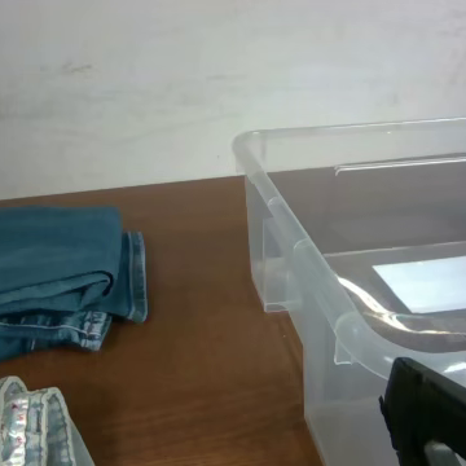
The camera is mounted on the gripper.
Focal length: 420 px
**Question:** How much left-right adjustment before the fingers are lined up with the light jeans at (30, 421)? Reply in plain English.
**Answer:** The side offset from the fingertips to the light jeans at (30, 421) works out to 8.5 centimeters left.

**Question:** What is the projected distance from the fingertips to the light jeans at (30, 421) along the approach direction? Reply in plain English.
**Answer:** Projected onto the approach axis, the distance from the fingertips to the light jeans at (30, 421) comes to 8.9 centimeters.

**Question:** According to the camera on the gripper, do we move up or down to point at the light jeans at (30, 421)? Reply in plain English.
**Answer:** Going by the hand-eye camera, the hand must shift toward the light jeans at (30, 421) down.

